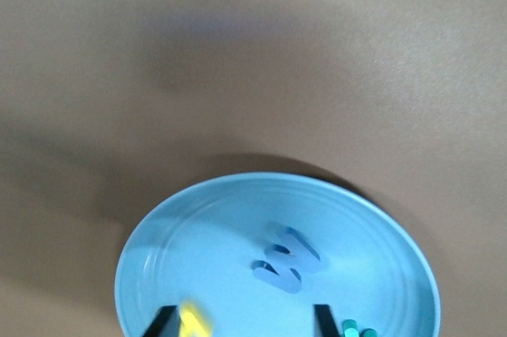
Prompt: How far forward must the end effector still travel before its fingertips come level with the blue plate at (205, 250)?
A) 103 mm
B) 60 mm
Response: B)

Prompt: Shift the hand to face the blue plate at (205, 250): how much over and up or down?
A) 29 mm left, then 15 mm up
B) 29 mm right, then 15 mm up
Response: A)

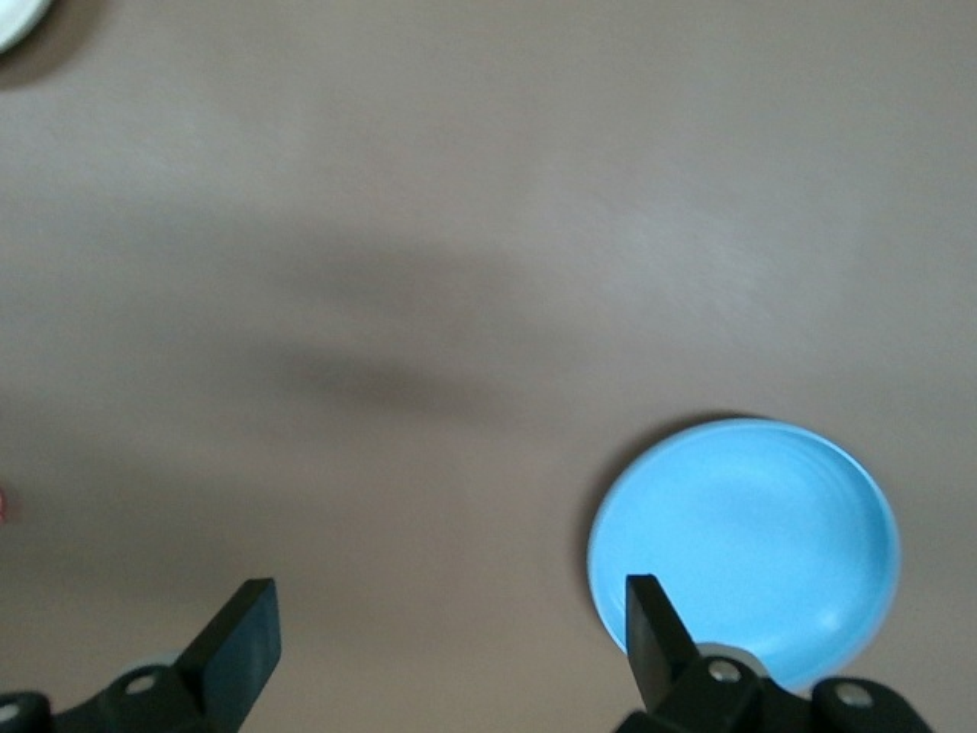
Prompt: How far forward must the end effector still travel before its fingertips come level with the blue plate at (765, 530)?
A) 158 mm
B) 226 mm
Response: B)

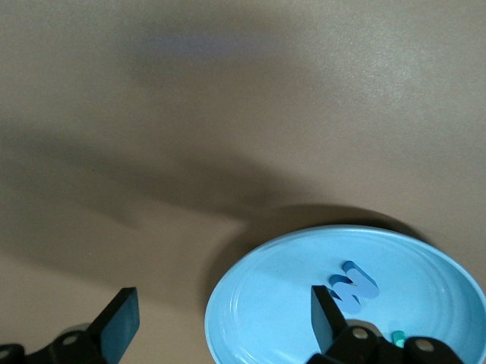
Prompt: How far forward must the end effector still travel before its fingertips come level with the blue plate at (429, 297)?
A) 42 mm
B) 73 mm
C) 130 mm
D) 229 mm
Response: A)

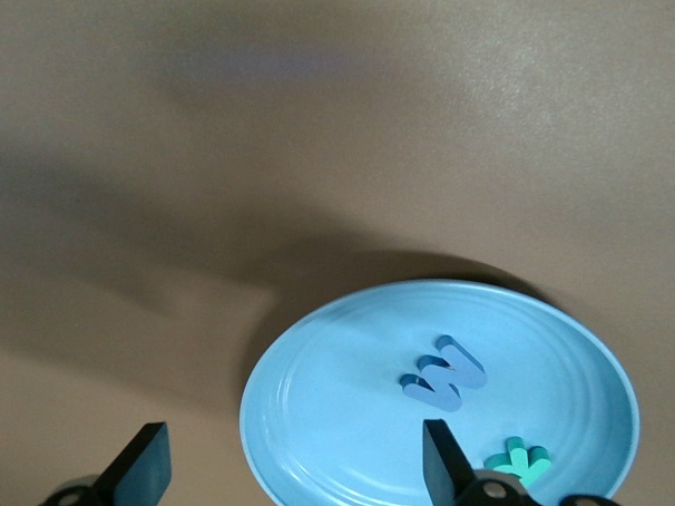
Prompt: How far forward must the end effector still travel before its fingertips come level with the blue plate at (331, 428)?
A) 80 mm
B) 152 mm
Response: A)

